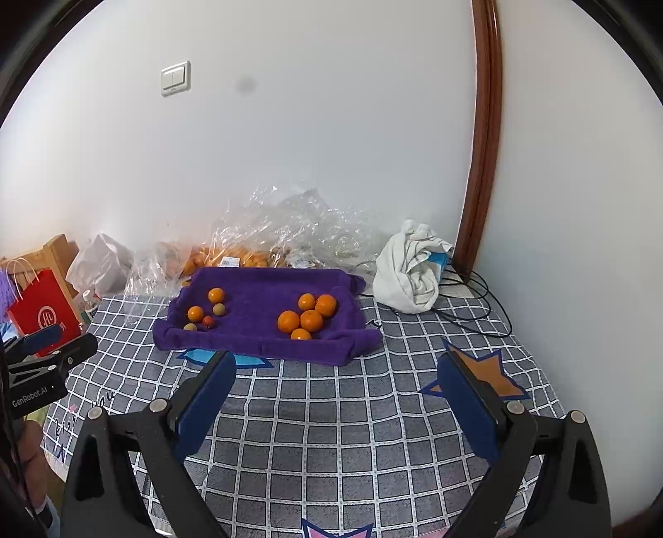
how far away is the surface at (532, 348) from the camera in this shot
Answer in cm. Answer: 42.0 cm.
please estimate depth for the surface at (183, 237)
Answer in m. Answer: Looks like 0.648 m.
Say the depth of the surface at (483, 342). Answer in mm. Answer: I'd estimate 423 mm.
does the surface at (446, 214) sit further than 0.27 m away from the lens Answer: Yes.
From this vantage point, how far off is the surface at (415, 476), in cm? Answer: Maybe 23.3 cm.
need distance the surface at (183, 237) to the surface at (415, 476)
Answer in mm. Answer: My estimate is 779 mm.
